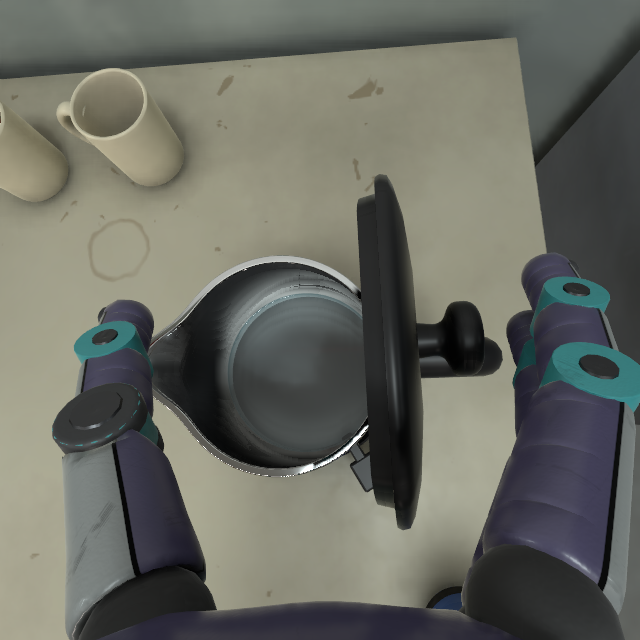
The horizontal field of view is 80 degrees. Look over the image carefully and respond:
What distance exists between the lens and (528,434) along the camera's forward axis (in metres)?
0.060

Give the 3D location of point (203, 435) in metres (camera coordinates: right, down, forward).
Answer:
(-0.063, 0.062, 0.203)

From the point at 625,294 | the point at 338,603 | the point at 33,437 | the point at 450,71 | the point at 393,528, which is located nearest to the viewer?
the point at 338,603

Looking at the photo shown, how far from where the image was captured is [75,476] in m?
0.066

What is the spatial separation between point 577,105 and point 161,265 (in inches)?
27.30

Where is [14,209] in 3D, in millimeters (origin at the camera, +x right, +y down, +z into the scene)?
(-378, -137, 466)

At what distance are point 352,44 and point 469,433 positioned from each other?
1.638 ft

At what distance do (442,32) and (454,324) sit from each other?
1.738 feet

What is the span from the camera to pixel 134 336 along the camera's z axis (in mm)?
100

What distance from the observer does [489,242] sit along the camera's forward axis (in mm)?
424

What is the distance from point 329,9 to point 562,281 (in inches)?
19.77

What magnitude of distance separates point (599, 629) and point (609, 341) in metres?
0.054

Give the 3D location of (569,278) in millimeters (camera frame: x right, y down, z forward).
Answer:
(62, -10, 93)

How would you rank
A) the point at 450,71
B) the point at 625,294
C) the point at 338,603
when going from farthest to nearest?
the point at 625,294
the point at 450,71
the point at 338,603

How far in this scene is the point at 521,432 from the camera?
6.3 centimetres

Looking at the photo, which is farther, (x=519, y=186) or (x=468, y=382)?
(x=519, y=186)

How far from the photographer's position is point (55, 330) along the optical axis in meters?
0.438

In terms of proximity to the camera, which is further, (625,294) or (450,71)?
(625,294)

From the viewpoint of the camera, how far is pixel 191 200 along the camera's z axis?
0.454 meters

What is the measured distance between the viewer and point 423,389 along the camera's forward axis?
1.320 ft

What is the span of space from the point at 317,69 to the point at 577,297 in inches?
19.64

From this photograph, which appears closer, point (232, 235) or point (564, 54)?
point (232, 235)

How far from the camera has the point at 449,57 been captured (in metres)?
0.465
